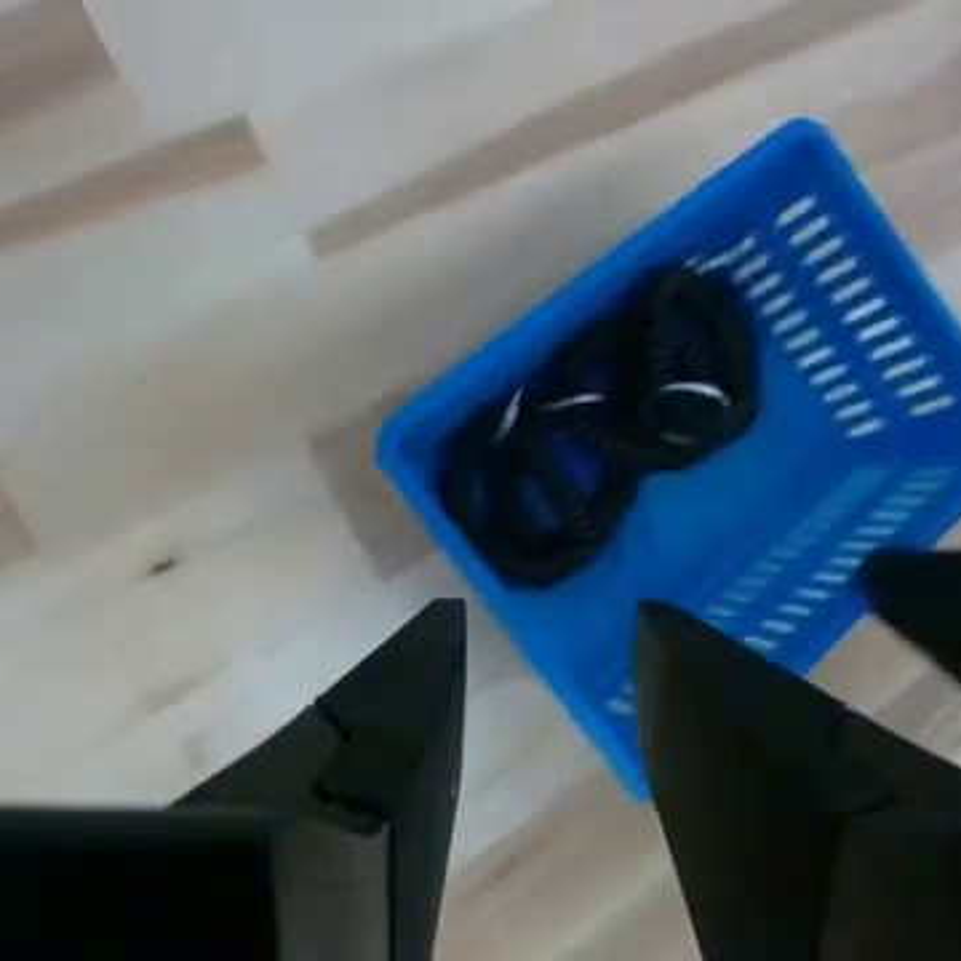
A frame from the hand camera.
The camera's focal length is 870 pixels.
sideways alignment to the blue basket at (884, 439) - Right: 12.0 centimeters.
remaining TCP advance to the blue basket - 16.4 centimeters.
